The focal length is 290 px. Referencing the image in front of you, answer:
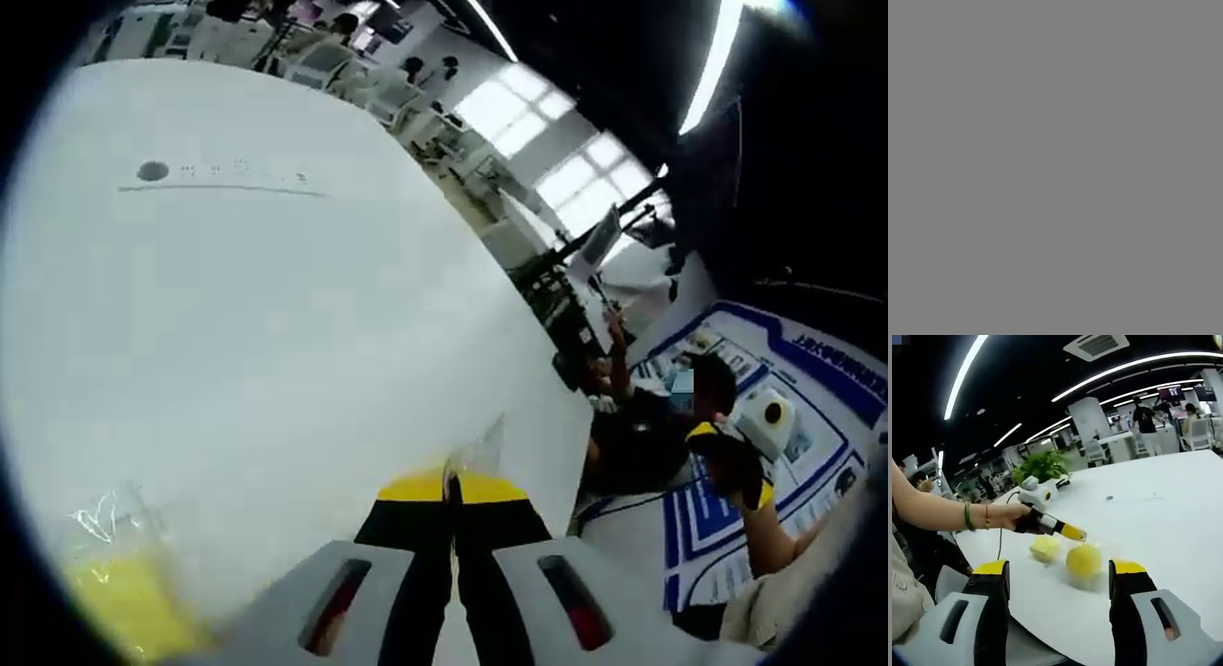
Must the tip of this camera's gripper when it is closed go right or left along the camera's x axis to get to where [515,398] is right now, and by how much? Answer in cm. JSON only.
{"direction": "right", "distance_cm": 9.7}

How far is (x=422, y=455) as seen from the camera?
23.9 centimetres

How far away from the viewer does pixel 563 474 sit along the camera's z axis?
1.272ft

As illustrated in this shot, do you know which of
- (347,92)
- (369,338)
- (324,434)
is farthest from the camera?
(347,92)

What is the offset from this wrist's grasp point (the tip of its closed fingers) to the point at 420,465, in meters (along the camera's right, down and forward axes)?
(-0.022, 0.063, 0.109)

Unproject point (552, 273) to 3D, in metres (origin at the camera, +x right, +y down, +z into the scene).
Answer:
(0.293, -0.168, 0.788)

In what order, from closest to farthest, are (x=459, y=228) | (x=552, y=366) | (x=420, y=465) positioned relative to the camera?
(x=420, y=465)
(x=552, y=366)
(x=459, y=228)

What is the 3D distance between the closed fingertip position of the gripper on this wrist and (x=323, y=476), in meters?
0.104

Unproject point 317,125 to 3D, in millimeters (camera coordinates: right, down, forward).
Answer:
(-277, -434, 454)

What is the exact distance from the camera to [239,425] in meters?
0.144

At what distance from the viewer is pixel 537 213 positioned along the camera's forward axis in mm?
4287

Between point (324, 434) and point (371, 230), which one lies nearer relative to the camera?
point (324, 434)

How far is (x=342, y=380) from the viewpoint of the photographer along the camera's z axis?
0.740 ft

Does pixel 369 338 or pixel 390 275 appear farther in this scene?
pixel 390 275

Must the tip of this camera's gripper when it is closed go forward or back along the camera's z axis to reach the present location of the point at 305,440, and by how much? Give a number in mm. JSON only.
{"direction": "forward", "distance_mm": 50}

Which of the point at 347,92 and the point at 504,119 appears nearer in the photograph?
the point at 347,92

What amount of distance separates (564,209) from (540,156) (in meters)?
0.984

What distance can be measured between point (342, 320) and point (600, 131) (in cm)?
532.5

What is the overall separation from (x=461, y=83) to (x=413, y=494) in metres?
6.254

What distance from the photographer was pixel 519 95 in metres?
3.818

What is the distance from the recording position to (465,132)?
4.050m

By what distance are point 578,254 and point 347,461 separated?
0.728 m

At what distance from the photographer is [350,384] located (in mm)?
228

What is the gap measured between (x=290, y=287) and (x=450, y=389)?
0.195m

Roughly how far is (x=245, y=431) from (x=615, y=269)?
15.527 ft

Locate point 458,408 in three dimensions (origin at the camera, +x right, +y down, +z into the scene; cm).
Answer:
(1.0, 8.1, 31.0)

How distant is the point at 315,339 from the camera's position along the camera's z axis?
8.91 inches
